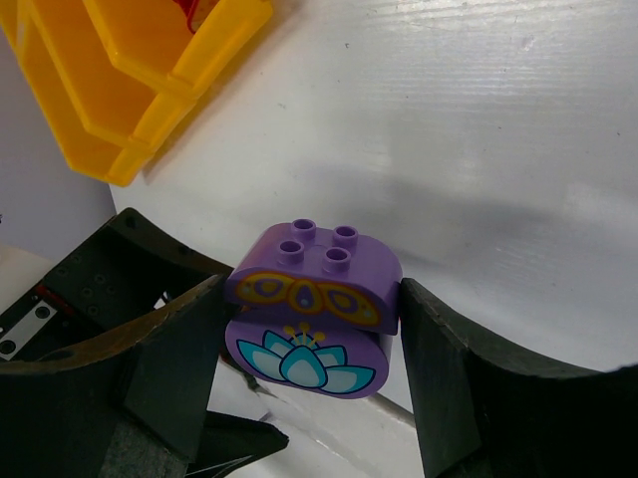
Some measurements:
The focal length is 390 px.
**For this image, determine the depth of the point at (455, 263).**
9.8 inches

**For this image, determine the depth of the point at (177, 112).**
13.8 inches

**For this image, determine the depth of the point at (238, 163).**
14.4 inches

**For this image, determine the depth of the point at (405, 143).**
9.6 inches

